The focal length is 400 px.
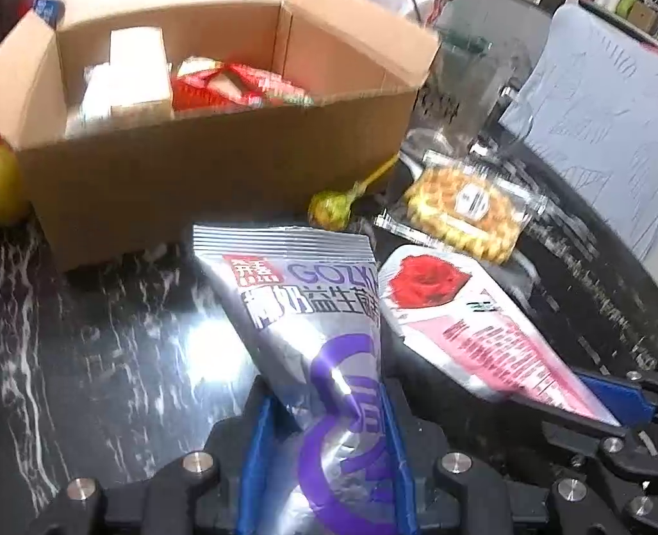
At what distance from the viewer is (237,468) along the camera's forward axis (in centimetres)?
7.5

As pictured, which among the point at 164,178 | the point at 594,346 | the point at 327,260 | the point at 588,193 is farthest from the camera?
the point at 588,193

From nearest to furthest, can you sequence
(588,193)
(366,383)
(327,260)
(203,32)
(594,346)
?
(366,383) < (327,260) < (594,346) < (203,32) < (588,193)

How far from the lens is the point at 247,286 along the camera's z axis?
104mm

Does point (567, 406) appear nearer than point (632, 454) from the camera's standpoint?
No

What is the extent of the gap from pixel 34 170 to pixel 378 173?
20.7 cm

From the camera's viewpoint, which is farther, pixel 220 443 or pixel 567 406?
pixel 567 406

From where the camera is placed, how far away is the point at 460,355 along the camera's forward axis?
0.14m

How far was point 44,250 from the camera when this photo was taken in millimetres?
200

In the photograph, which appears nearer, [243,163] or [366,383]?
[366,383]

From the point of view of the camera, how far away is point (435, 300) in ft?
0.52

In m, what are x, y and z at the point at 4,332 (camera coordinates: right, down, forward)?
(-0.179, 0.034, 0.160)

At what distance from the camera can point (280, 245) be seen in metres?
0.12

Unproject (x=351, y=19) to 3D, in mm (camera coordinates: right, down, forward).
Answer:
(19, -202, 274)

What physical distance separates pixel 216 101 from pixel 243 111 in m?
0.11

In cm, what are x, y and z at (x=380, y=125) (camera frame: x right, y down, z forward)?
(3.2, -8.8, 23.1)

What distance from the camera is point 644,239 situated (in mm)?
522

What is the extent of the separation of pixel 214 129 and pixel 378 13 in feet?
0.58

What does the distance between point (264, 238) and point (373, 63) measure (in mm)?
207

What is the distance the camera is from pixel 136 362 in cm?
17.0

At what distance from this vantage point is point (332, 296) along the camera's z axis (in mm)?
109

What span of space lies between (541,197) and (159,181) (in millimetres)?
334

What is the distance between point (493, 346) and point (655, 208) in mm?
632
